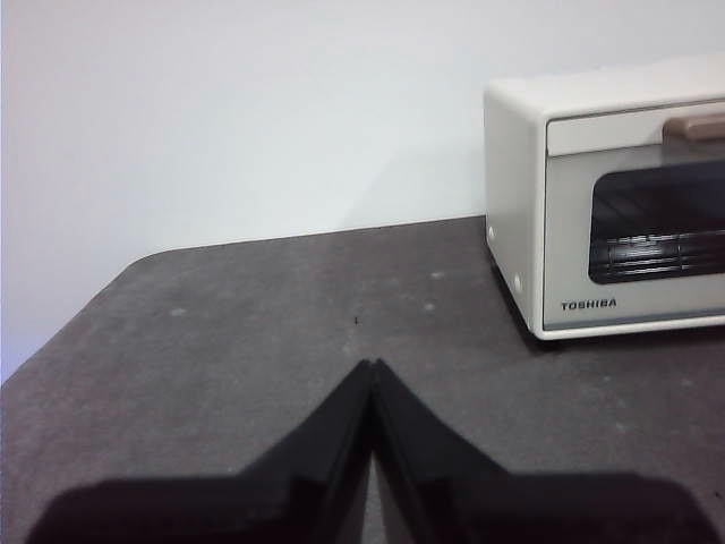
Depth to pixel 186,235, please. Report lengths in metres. 0.771
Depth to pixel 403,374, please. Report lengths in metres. 0.435
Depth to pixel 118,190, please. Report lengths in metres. 0.743
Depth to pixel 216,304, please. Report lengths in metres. 0.603
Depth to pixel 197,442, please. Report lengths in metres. 0.390
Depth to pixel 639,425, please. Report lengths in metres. 0.351
